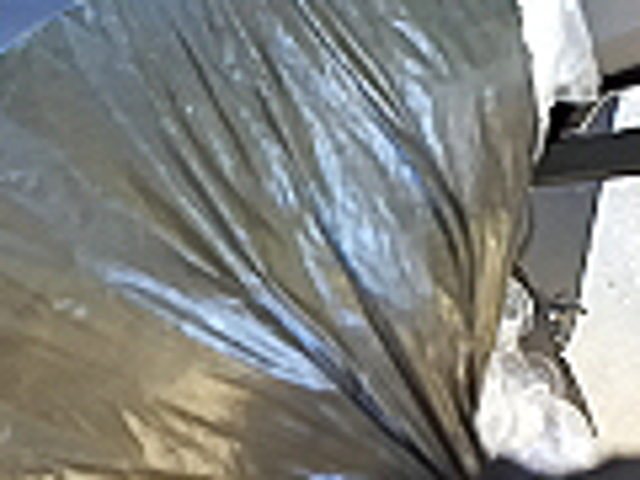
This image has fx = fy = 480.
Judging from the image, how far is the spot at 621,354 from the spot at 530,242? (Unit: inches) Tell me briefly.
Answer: Best guess: 25.9 inches.
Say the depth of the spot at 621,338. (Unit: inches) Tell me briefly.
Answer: Maybe 38.7 inches.
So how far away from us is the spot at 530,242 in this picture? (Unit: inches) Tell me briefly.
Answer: Around 20.4 inches.
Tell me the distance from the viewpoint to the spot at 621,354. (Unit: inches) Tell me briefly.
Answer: Estimated at 38.6 inches.
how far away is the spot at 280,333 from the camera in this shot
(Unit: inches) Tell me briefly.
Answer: Approximately 4.8 inches.
